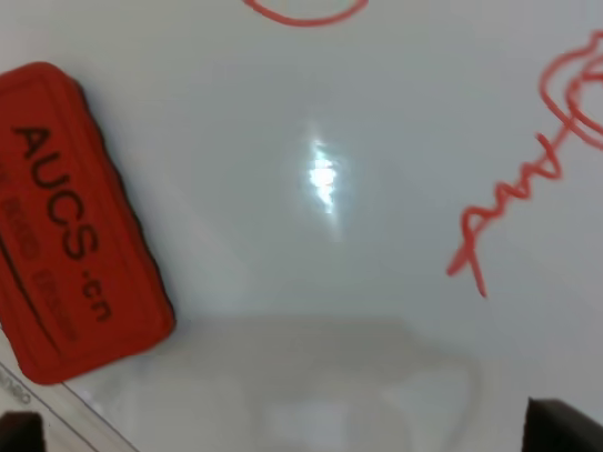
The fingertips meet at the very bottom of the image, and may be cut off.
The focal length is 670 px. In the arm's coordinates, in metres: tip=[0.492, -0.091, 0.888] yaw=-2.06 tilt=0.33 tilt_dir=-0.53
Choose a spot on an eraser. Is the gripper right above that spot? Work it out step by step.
Eraser: at (51, 227)
Where the gripper would land: (252, 319)
Gap right in the picture ≈ -0.071 m
Gap up in the picture ≈ 0.036 m
Picture right, in the arm's axes = (cos(yaw), sin(yaw)) = (cos(-2.06), sin(-2.06)) = (-0.470, -0.883)
Picture up, in the arm's axes = (-sin(yaw), cos(yaw)) = (0.883, -0.470)
Move = gap right × picture right + gap up × picture up = -0.071 × (-0.470, -0.883) + 0.036 × (0.883, -0.470) = (0.065, 0.046) m
New position = tip + move = (0.492, -0.091) + (0.065, 0.046) = (0.557, -0.045) m
Length of the move = √(0.065² + 0.046²) = 0.080 m
Lined up (within 0.02 m)? 0.080 ≥ 0.02, so no
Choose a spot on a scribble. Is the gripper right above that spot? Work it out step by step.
Scribble: at (591, 132)
Where the gripper would land: (252, 319)
Gap right in the picture ≈ 0.131 m
Gap up in the picture ≈ 0.073 m
Picture right, in the arm's axes = (cos(yaw), sin(yaw)) = (cos(-2.06), sin(-2.06)) = (-0.470, -0.883)
Picture up, in the arm's axes = (-sin(yaw), cos(yaw)) = (0.883, -0.470)
Move = gap right × picture right + gap up × picture up = 0.131 × (-0.470, -0.883) + 0.073 × (0.883, -0.470) = (0.003, -0.150) m
New position = tip + move = (0.492, -0.091) + (0.003, -0.150) = (0.495, -0.241) m
Length of the move = √(0.003² + (-0.150)²) = 0.150 m
Lined up (within 0.02 m)? 0.150 ≥ 0.02, so no
